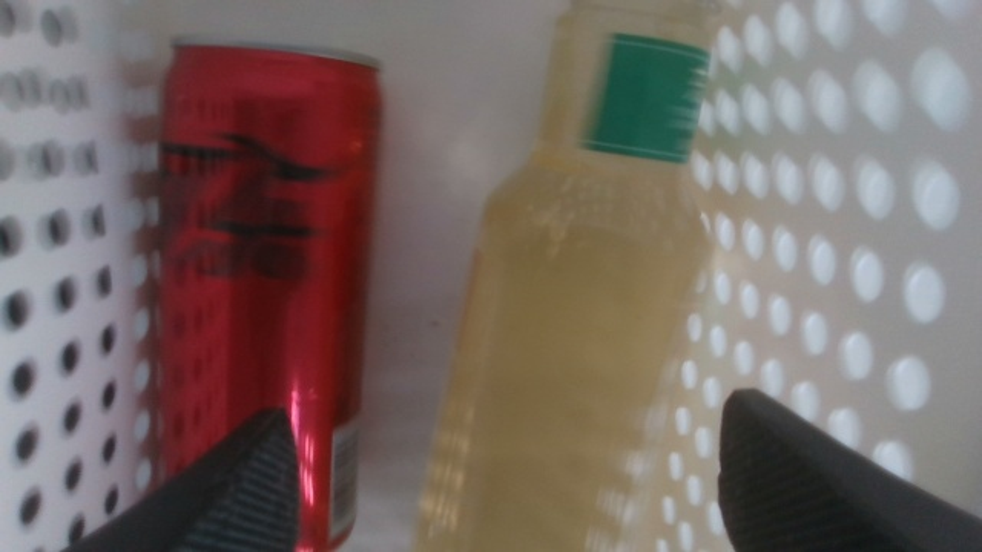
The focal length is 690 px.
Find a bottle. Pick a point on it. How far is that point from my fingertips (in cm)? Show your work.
Where the fingertips would meet: at (514, 456), depth ≈ 11.9 cm
Bottle: at (591, 255), depth ≈ 18.5 cm
Forward = object depth - fingertip depth = 18.5 - 11.9 = 6.6 cm
Right of the fingertips ≈ 2.3 cm
Down from the fingertips ≈ -3.6 cm
Total distance = √(forward² + right² + down²) = √(6.6² + 2.3² + (-3.6)²) = 7.9 cm
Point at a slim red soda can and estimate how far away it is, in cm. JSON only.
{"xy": [270, 106], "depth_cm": 17.7}
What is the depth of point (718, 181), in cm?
20.3
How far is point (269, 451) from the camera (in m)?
0.105
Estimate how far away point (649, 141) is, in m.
0.189
